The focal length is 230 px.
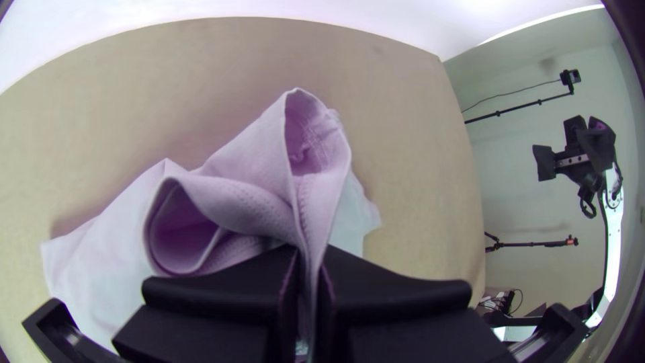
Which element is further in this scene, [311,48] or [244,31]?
[311,48]

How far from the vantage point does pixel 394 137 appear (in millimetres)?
339

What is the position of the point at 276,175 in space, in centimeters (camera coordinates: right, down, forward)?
(-1.5, -0.4, 10.7)

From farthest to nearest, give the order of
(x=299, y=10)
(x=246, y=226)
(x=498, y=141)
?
(x=498, y=141) → (x=299, y=10) → (x=246, y=226)

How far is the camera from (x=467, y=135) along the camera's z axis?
0.520 meters

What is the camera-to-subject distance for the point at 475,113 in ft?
4.309

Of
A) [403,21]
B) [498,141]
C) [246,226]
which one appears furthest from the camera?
[498,141]

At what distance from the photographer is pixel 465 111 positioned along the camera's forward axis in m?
1.376

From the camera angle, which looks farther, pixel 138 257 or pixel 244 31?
pixel 244 31

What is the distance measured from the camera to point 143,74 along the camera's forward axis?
0.172 m

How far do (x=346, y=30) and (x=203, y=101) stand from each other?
265mm

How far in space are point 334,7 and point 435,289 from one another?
39.8 centimetres

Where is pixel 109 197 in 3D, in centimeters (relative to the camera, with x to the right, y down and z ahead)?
(-17.8, 1.2, 15.2)

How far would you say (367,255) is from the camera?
28.9 centimetres

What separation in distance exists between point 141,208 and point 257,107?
15.4 centimetres

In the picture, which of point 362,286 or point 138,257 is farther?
point 138,257

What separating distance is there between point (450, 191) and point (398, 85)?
9.64 inches

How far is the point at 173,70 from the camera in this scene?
7.44 inches

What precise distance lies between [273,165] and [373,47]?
0.362 metres

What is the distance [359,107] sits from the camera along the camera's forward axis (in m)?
0.309

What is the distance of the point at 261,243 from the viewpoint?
10.5 centimetres

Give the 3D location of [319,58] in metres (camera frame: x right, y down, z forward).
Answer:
(0.016, -0.172, 0.284)

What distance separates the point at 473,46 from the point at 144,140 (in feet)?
3.033
